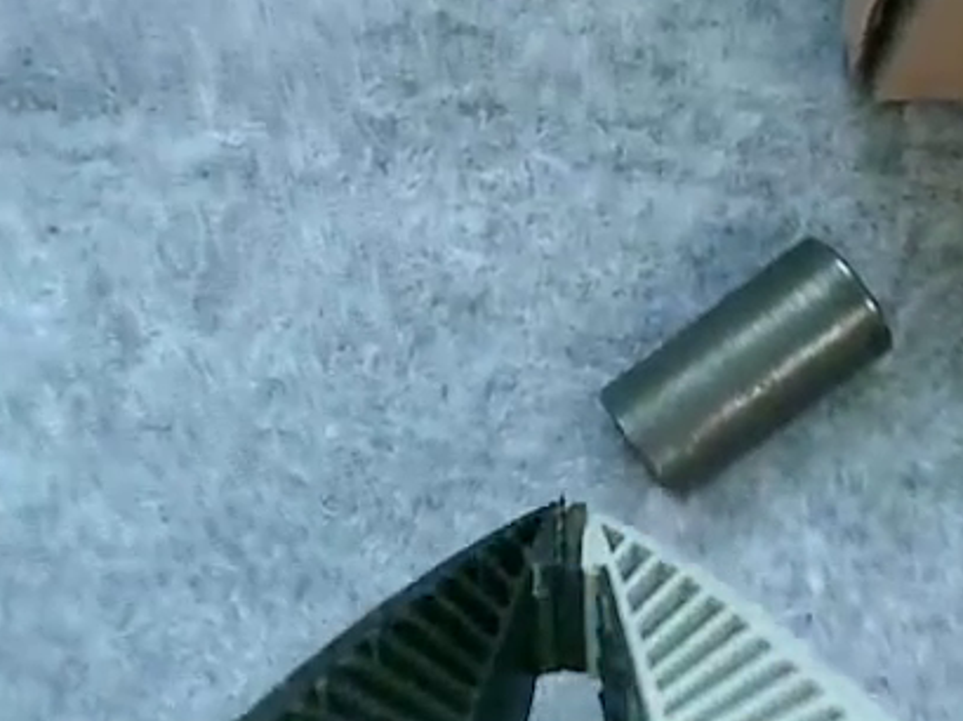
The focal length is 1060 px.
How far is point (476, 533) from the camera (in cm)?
14.1
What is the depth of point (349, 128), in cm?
14.5
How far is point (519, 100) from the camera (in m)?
0.144
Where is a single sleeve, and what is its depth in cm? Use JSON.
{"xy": [747, 364], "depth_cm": 12.5}
